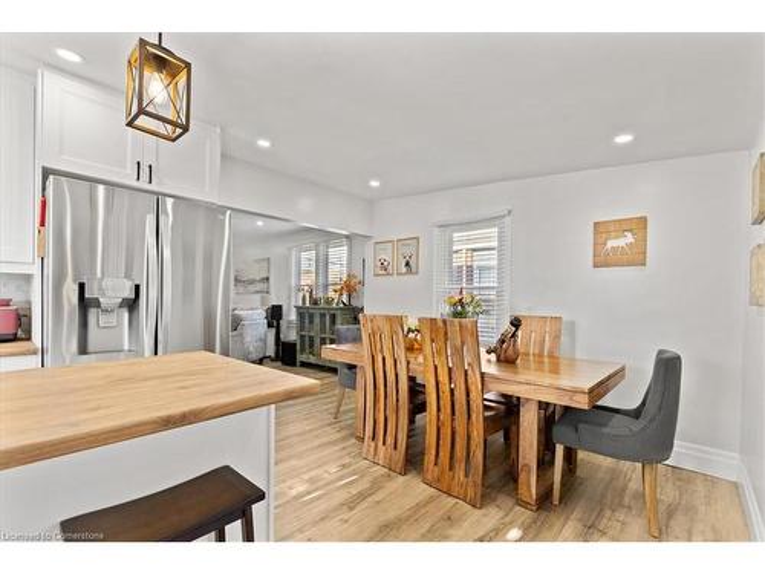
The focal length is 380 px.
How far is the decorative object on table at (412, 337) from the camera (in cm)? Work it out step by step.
Edge pixels: (412, 319), (413, 351)
Real size ≈ 27.0 cm
Size in pixels = √((413 − 412)² + (351 − 319)²) = 32 px
Depth = focal length × real size / size in pixels = 380 × 27.0 / 32 = 320.6 cm
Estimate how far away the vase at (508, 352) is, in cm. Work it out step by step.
Edge pixels: (512, 337), (512, 364)
Real size ≈ 17.8 cm
Size in pixels = 364 − 337 = 27 px
Depth = focal length × real size / size in pixels = 380 × 17.8 / 27 = 250.5 cm
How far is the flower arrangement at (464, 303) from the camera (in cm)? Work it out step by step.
Edge pixels: (444, 303), (482, 303)
Real size ≈ 32.7 cm
Size in pixels = 482 − 444 = 38 px
Depth = focal length × real size / size in pixels = 380 × 32.7 / 38 = 327.0 cm
